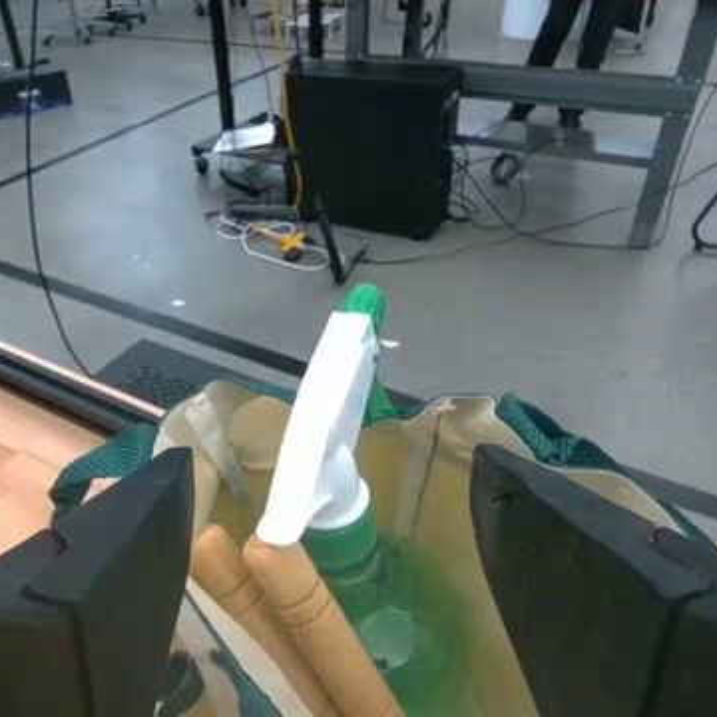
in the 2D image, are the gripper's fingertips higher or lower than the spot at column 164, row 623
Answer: higher
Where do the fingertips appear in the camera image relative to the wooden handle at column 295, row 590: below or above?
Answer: above
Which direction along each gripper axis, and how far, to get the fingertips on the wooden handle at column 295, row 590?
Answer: 6 millimeters to the left, 56 millimeters down, 38 millimeters forward
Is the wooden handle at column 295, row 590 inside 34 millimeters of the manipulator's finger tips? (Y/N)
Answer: N
